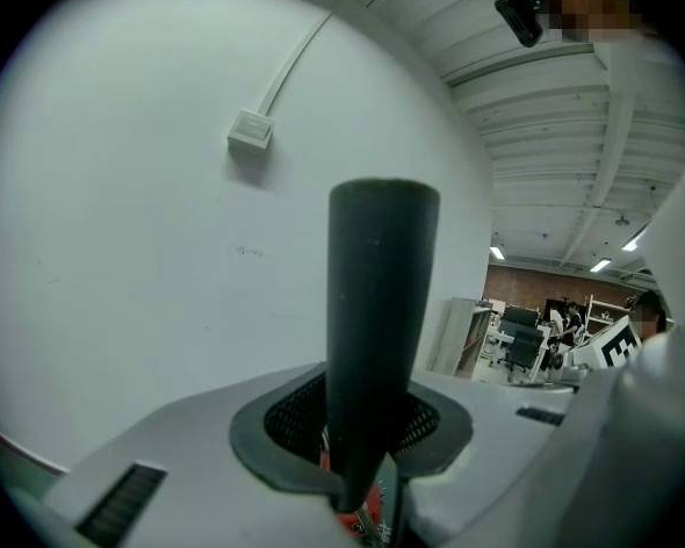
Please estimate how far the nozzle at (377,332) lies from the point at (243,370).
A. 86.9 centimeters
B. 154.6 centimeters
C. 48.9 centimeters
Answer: C
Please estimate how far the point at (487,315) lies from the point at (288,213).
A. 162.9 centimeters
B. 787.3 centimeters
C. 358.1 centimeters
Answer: A
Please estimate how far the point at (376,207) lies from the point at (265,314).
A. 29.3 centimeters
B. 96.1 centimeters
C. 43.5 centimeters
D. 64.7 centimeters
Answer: C
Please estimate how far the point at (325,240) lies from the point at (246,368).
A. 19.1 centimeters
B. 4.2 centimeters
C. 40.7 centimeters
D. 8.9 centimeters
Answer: C
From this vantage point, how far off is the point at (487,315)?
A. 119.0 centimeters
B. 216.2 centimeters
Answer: A
